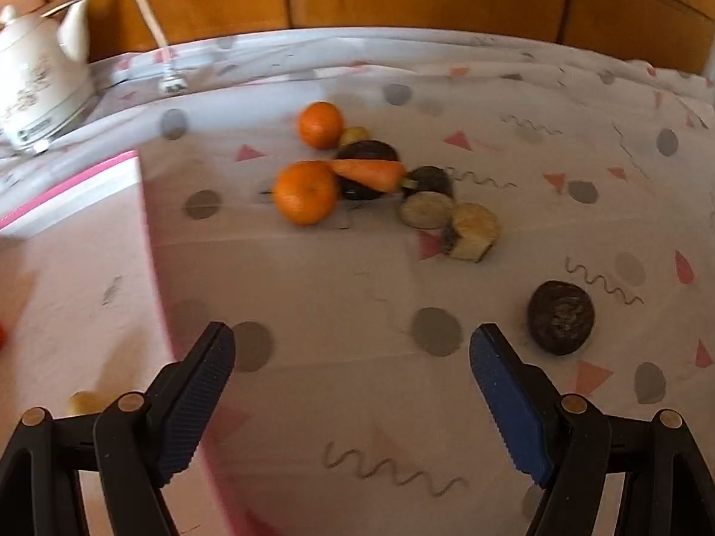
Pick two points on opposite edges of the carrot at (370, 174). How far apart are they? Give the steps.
Actual size ~ 4.6 cm
Opposite edges: (333, 172), (402, 177)
Size in the image = sqrt((402 - 333)**2 + (177 - 172)**2) = 69 px
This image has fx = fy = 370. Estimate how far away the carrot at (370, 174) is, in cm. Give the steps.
Depth = focal length * actual size / size in the image = 370 * 4.6 / 69 = 24.7 cm
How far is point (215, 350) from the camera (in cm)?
9.6
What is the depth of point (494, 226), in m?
0.221
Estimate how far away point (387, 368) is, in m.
0.181
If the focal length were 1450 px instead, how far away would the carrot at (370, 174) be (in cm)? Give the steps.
Depth = focal length * actual size / size in the image = 1450 * 4.6 / 69 = 96.7 cm
